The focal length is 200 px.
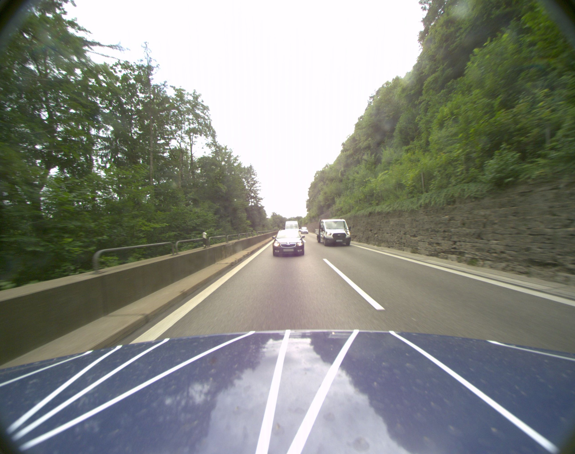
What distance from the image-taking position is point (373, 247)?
566 inches

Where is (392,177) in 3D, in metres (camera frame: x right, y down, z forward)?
(8.31, -4.19, 16.20)

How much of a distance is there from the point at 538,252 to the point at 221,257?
10.3m

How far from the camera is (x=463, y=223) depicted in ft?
24.7

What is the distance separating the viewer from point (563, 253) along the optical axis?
462 cm

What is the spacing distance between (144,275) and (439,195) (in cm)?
1122

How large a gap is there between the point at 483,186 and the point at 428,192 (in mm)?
3946

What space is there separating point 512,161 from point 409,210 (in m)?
5.06

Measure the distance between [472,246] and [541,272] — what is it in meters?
2.02

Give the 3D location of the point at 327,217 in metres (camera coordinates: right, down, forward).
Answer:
(7.66, -2.31, 40.10)

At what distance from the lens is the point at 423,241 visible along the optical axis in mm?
9509

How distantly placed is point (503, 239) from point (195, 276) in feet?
31.4

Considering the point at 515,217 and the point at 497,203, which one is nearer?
the point at 515,217

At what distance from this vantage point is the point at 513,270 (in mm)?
5558

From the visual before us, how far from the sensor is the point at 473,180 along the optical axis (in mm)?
7609

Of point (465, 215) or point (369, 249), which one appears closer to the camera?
point (465, 215)

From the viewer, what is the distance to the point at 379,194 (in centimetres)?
1573

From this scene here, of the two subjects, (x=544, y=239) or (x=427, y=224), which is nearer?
(x=544, y=239)

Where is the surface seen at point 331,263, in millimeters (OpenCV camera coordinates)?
(1948, 1533, 9194)

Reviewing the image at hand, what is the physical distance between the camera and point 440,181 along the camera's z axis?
9.28 metres

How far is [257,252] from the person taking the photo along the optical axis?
14.4 m

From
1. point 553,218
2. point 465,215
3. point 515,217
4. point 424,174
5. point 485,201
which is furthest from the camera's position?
point 424,174

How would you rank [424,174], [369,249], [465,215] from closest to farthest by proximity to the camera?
[465,215], [424,174], [369,249]
